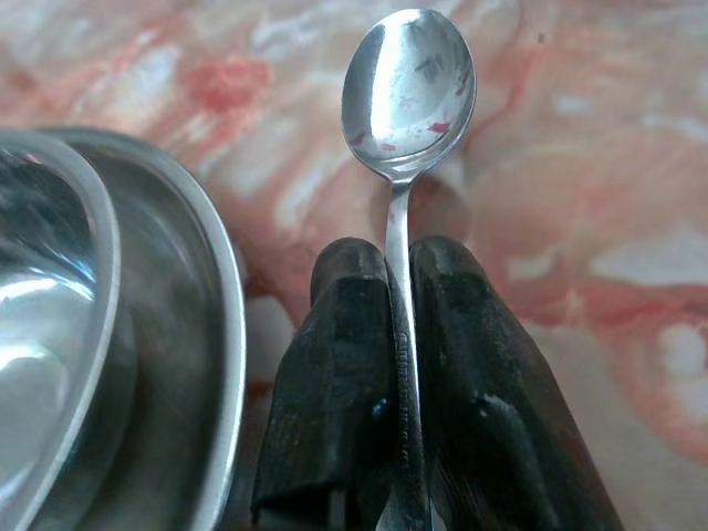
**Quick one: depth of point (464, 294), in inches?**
Approximately 2.8 inches

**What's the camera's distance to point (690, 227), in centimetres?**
Approximately 12.1 centimetres

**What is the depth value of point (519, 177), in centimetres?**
Approximately 14.2 centimetres

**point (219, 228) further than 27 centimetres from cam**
Nope

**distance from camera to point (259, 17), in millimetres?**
Approximately 237 millimetres

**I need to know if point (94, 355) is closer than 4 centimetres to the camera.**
Nope

